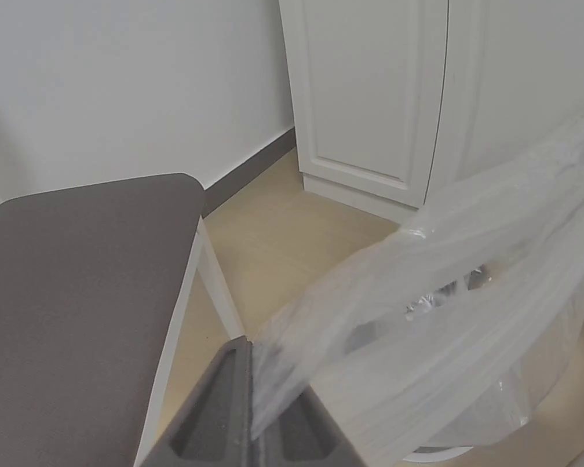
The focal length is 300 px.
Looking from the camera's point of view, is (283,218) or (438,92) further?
(283,218)

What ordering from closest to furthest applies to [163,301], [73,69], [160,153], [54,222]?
[163,301], [54,222], [73,69], [160,153]

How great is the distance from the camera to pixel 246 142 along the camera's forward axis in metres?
1.000

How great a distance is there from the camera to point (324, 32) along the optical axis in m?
0.611

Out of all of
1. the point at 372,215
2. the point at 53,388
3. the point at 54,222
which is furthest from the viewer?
the point at 372,215

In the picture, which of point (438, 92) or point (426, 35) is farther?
point (438, 92)

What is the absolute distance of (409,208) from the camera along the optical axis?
812 millimetres

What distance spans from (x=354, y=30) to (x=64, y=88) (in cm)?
64.7

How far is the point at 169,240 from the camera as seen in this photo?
0.265 m

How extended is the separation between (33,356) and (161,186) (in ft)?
0.738

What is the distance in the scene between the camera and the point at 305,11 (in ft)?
1.959

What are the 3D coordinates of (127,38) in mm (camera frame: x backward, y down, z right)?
(-528, -439, -367)

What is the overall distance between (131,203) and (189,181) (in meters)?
0.073

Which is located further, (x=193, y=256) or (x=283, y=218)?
(x=283, y=218)

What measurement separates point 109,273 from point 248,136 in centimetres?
84.6

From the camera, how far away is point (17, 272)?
23.7 cm

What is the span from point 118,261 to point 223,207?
0.767m

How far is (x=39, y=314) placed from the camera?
0.200m

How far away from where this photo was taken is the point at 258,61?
88.6 centimetres

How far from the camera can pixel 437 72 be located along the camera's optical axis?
0.535 meters

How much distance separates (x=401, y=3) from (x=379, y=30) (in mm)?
78

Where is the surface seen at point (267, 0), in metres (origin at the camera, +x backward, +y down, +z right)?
(-0.803, -0.758, -0.058)

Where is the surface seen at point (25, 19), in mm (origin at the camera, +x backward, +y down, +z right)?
(-337, -392, -496)
